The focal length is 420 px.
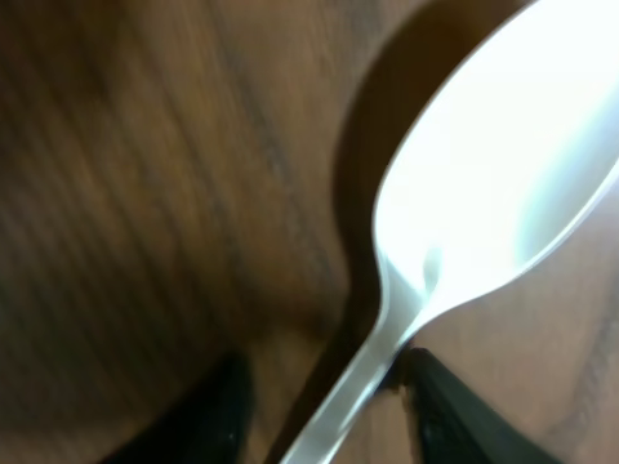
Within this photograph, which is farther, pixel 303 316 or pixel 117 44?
pixel 303 316

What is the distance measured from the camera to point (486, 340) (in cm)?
9.4

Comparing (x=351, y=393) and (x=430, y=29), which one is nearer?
(x=430, y=29)

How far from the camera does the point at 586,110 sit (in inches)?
2.80

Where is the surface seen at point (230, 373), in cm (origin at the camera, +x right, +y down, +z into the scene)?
(-1.5, 2.7, 8.0)

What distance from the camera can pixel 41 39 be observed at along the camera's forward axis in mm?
70

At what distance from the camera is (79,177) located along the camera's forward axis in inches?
3.10

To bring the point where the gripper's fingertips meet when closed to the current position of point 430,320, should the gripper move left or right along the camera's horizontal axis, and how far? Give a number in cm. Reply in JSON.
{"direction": "right", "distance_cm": 2.4}

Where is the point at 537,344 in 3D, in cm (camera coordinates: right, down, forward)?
(5.3, 2.6, 9.5)

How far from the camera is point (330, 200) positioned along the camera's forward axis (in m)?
0.081

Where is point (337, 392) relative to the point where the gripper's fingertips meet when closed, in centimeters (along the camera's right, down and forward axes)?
(0.4, 0.2, 0.0)

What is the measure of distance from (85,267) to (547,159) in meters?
0.091

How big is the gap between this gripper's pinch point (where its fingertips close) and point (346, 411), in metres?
0.009

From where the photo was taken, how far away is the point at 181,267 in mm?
86

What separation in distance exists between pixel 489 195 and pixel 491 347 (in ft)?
0.128

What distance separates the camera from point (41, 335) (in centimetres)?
9.1

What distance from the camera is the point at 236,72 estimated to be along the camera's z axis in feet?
0.238

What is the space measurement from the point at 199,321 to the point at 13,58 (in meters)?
0.058

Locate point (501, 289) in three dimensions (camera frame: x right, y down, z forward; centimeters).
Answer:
(4.1, 1.2, 8.8)

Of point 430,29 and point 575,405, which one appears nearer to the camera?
point 430,29

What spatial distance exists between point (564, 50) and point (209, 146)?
6.3 cm

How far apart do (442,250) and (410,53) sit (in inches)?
1.44

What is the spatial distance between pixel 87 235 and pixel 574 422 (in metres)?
0.123

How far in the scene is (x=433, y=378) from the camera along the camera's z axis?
0.077 m
